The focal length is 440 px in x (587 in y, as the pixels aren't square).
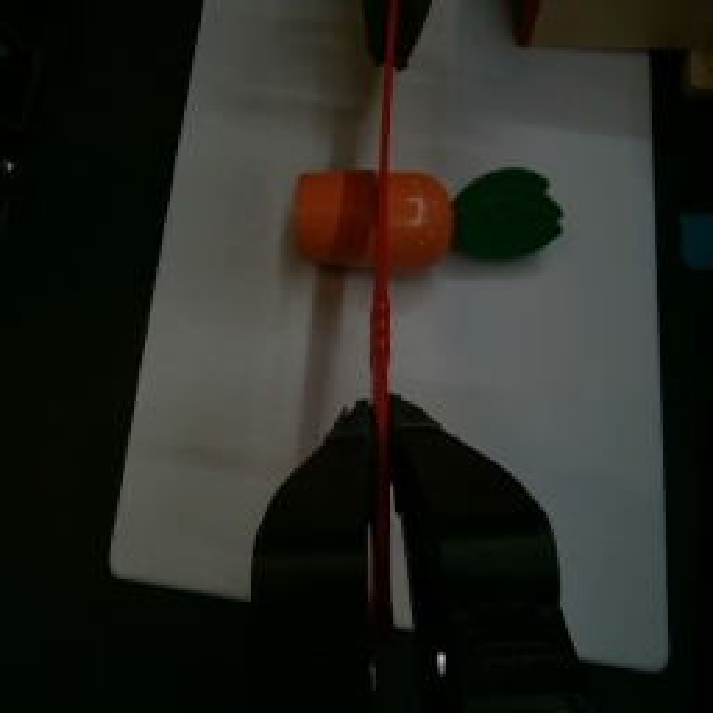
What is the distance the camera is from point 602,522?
0.202 m

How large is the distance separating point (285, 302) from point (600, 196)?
0.176m

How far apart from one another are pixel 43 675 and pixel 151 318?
0.130m

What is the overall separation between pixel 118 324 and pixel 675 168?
12.19 inches

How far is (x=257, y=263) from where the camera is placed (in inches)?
9.15

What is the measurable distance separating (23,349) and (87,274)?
43 mm

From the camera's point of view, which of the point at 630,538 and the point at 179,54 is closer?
the point at 630,538

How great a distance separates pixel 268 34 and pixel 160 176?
0.094 meters

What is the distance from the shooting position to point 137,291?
23.1 cm

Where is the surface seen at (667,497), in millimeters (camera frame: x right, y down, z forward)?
(147, 49, 204)

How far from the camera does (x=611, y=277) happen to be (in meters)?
0.227

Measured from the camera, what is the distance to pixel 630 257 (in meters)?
0.229

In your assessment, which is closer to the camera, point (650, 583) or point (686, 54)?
point (650, 583)

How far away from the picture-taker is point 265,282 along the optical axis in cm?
23.0

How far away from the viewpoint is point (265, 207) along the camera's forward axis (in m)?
0.239

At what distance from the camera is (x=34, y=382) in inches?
8.72

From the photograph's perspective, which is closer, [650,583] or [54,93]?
[650,583]

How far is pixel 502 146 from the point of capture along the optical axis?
0.245 meters

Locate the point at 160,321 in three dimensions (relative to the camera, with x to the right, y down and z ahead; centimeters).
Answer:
(-10.1, -1.4, 22.6)

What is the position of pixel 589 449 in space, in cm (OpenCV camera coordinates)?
(11.3, 3.3, 21.0)

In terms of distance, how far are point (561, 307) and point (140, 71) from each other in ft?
0.869
